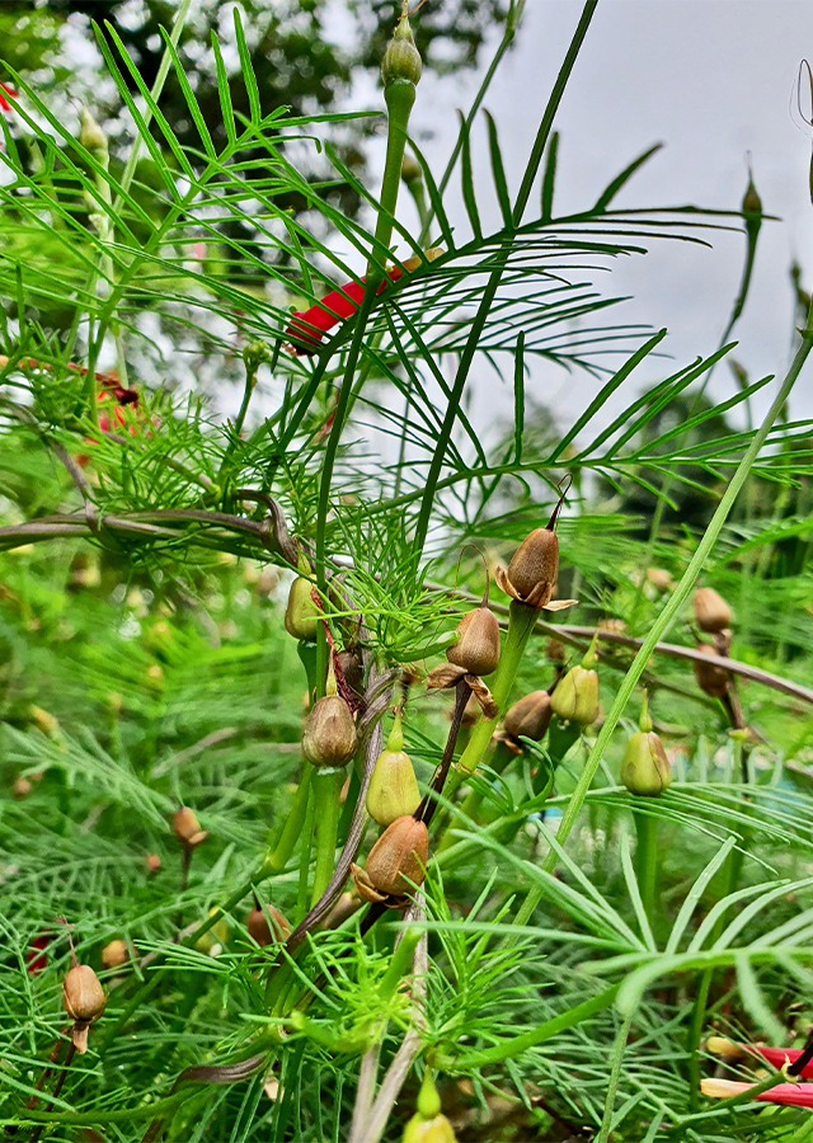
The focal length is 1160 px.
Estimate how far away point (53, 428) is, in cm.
23.3
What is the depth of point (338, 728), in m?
0.142
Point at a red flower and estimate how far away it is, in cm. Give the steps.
Position in the image: (339, 307)
Edges: (291, 339), (438, 247)
Apparent size = sqrt((438 - 291)^2 + (339 - 247)^2) = 173 px
Physical size: about 2.6 cm
Distance from the camera = focal length * physical size / apparent size = 1160 * 2.6 / 173 = 17.4 cm
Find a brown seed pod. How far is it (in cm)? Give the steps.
Position in the image: (394, 862)
Edges: (370, 899), (422, 822)
Apparent size = sqrt((422 - 370)^2 + (899 - 822)^2) = 93 px
Physical size: about 1.1 cm
Distance from the camera = focal length * physical size / apparent size = 1160 * 1.1 / 93 = 13.7 cm
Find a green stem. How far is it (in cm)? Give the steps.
Position in the image: (374, 277)
Edges: (320, 589), (408, 83)
Apparent size = sqrt((408 - 320)^2 + (589 - 83)^2) = 514 px
Physical size: about 6.3 cm
Distance from the camera = focal length * physical size / apparent size = 1160 * 6.3 / 514 = 14.2 cm
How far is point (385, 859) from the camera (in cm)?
13.1
